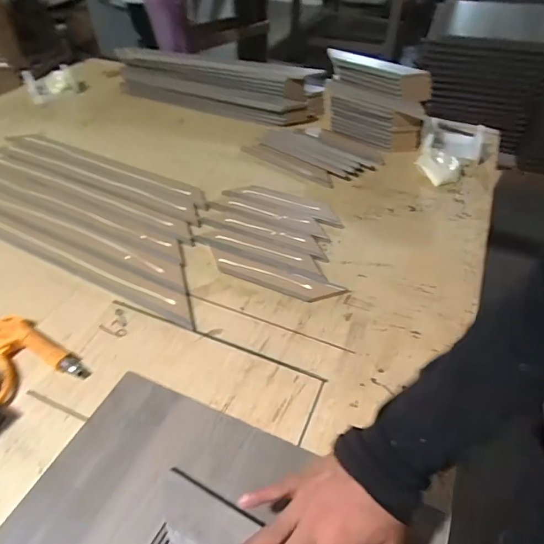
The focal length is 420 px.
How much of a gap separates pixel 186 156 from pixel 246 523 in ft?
2.22

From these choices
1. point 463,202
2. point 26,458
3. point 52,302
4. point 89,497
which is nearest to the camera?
point 89,497

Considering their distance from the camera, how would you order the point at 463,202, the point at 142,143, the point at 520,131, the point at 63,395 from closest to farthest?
the point at 63,395
the point at 463,202
the point at 142,143
the point at 520,131

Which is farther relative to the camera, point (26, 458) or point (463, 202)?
point (463, 202)

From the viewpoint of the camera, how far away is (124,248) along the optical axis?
637 mm

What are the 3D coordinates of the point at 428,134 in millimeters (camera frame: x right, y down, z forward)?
(327, -286, 869)

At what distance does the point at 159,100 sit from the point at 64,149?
281 millimetres

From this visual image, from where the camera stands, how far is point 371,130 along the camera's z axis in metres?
0.87

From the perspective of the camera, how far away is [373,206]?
2.430 ft

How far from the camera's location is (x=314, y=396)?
1.562ft

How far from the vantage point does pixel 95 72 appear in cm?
112.7

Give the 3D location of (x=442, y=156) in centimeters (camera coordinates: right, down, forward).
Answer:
(34.5, -23.2, 84.2)

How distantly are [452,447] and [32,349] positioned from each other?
46.6cm

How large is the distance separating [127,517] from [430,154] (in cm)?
80.0

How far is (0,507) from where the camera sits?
391 millimetres

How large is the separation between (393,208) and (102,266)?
49.0cm

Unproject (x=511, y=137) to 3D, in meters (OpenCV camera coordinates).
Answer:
(1.333, -0.750, 2.317)

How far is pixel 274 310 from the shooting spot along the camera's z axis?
56.4 centimetres

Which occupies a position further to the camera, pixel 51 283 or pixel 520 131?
pixel 520 131

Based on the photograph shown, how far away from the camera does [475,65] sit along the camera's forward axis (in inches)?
77.57

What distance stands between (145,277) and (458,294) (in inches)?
17.56

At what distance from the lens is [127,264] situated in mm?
613

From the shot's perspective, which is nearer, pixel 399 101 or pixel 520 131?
pixel 399 101
